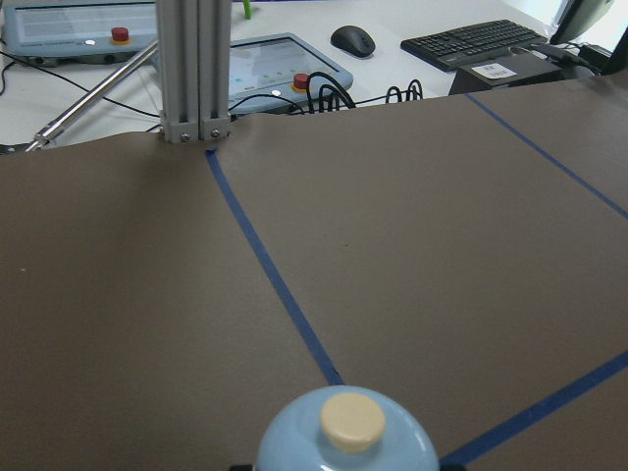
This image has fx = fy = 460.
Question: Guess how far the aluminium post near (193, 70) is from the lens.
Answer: ~0.389 metres.

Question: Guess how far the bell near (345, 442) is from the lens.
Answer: ~0.142 metres.

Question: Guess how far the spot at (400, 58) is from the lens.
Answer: ~0.861 metres.

